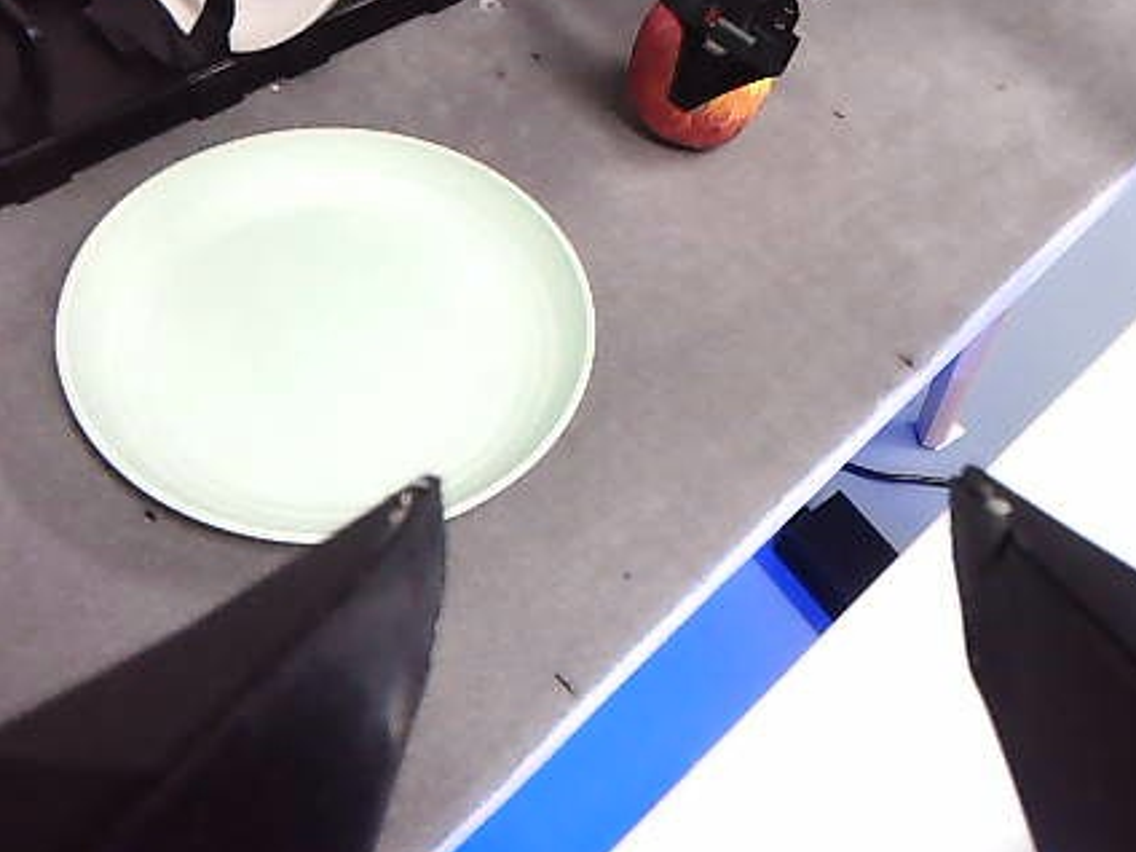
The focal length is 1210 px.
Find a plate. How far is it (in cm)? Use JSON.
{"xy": [325, 317], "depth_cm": 49.7}
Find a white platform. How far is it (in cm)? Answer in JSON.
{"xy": [861, 789], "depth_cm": 43.9}
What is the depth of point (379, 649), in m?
0.11
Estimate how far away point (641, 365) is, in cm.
52.6
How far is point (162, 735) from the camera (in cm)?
8.0
